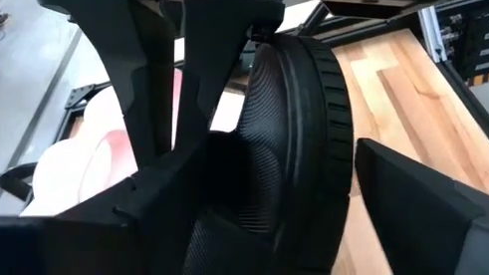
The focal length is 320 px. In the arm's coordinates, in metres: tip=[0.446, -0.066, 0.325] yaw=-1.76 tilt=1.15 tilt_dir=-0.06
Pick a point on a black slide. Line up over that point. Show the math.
Black slide: pixel (296, 140)
Going straight down, the gripper lands at: (286, 155)
Offset right in the picture ≈ 0.004 m
Offset up in the picture ≈ -0.001 m
Picture right, in the arm's axes = (cos(yaw), sin(yaw)) = (cos(-1.76), sin(-1.76)) = (-0.188, -0.982)
Picture up, in the arm's axes = (-sin(yaw), cos(yaw)) = (0.982, -0.188)
Move = offset right × picture right + offset up × picture up = 0.004 × (-0.188, -0.982) + (-0.001) × (0.982, -0.188) = (-0.002, -0.004) m
Goal = tip + move = (0.446, -0.066) + (-0.002, -0.004) = (0.444, -0.070) m
Length of the move = √((-0.002)² + (-0.004)²) = 0.004 m
Already lined up (within 0.02 m)? 0.004 < 0.02, so yes
